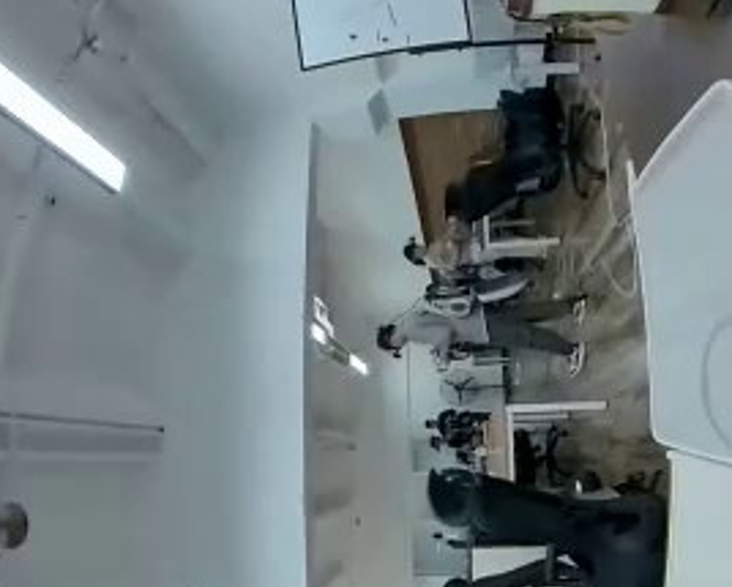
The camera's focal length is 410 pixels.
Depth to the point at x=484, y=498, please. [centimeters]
112.5
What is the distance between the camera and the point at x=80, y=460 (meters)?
2.274
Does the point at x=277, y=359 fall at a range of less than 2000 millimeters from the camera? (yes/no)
No.
